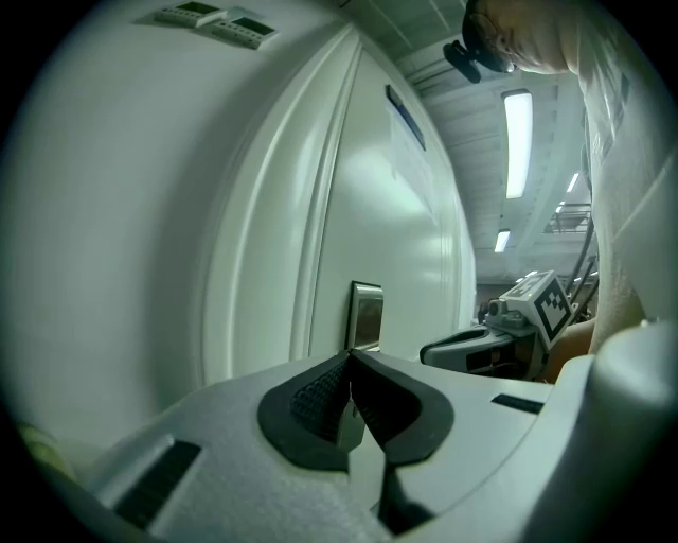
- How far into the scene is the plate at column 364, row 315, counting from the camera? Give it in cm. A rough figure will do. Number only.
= 23
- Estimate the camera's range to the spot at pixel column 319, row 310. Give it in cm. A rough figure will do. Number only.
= 18
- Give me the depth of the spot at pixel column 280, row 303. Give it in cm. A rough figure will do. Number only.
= 14
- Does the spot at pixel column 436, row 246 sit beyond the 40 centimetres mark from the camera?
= Yes
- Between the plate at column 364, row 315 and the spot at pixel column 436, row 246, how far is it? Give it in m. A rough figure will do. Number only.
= 0.47
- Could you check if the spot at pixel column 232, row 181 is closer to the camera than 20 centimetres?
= Yes
